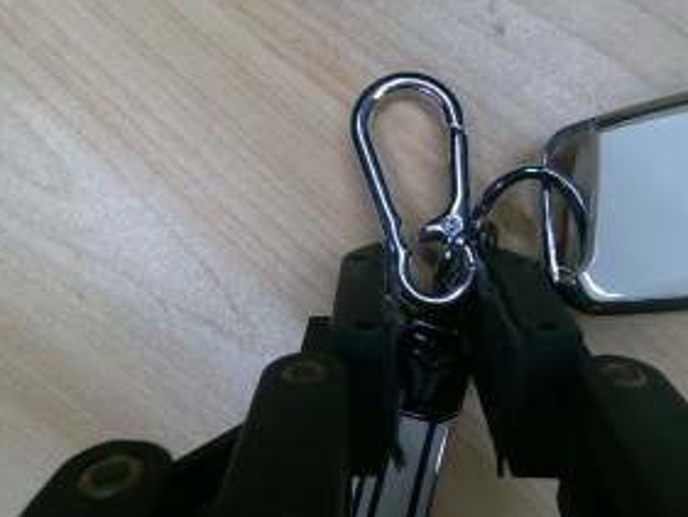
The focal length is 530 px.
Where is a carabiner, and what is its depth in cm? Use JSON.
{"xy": [449, 229], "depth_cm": 9.1}
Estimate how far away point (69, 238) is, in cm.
11.0
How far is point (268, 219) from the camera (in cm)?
11.0
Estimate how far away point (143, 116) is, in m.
0.108
